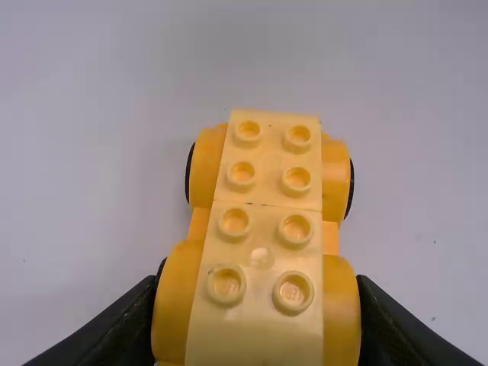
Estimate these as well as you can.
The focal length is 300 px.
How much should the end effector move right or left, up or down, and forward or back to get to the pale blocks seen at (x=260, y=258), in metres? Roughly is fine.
0.00 to the right, 0.02 up, 0.01 back
